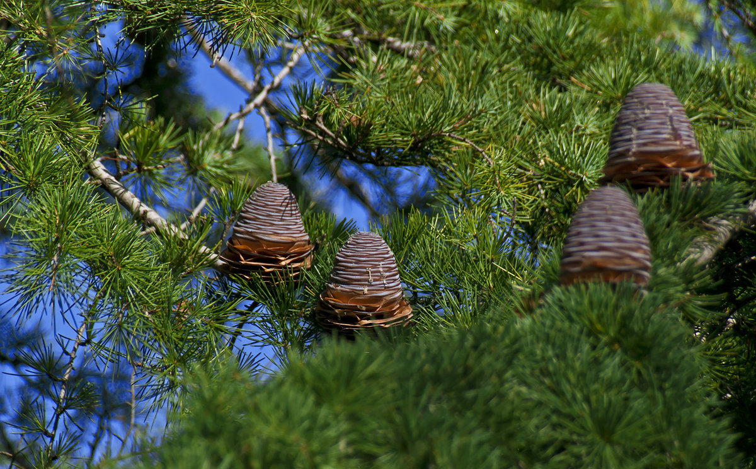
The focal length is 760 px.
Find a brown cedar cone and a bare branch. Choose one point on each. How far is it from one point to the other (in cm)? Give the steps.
Brown cedar cone: pixel (653, 140), depth ≈ 47.6 cm
Bare branch: pixel (141, 207), depth ≈ 60.9 cm
Gap in the image plane ≈ 36.5 cm
Depth gap = 60.9 - 47.6 = 13.3 cm
Straight-line distance = √(gap in the image plane² + depth gap²) = √(36.5² + 13.3²) = 38.8 cm
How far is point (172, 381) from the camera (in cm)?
52.2
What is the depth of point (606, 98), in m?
0.696
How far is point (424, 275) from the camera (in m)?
0.584
